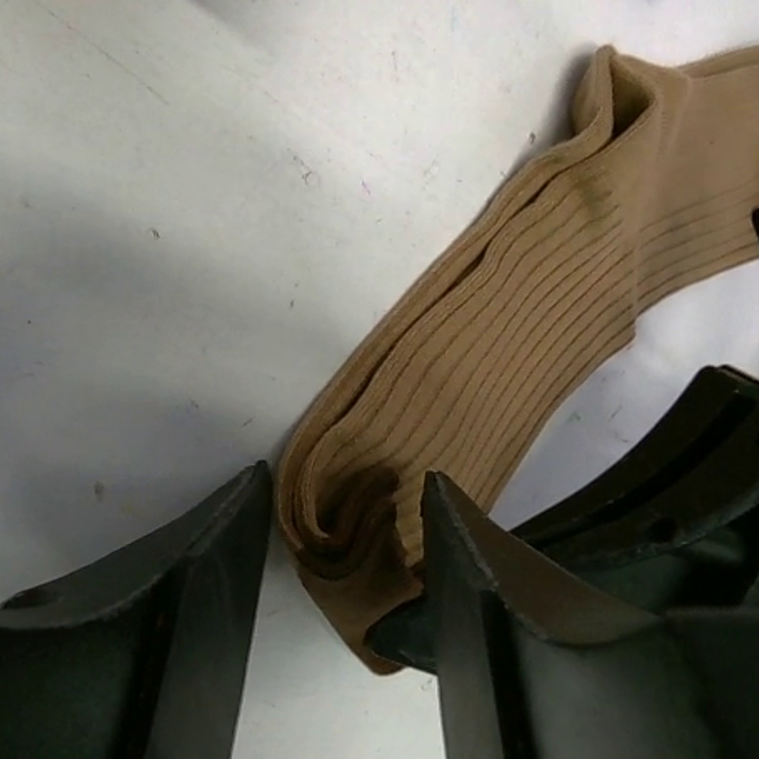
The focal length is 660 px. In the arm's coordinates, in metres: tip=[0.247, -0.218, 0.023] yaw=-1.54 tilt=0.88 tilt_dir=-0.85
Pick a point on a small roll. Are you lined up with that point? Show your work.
Small roll: pixel (346, 507)
Going straight down, the gripper lands at: (312, 465)
Offset right in the image ≈ 0.010 m
Offset up in the image ≈ -0.015 m
Image right, in the arm's axes = (cos(yaw), sin(yaw)) = (cos(-1.54), sin(-1.54)) = (0.031, -1.000)
Image up, in the arm's axes = (-sin(yaw), cos(yaw)) = (1.000, 0.031)
Move = offset right × image right + offset up × image up = 0.010 × (0.031, -1.000) + (-0.015) × (1.000, 0.031) = (-0.015, -0.010) m
Goal = tip + move = (0.247, -0.218) + (-0.015, -0.010) = (0.232, -0.228) m
Length of the move = √((-0.015)² + (-0.010)²) = 0.018 m
Lined up (within 0.02 m)? 0.018 < 0.02, so yes
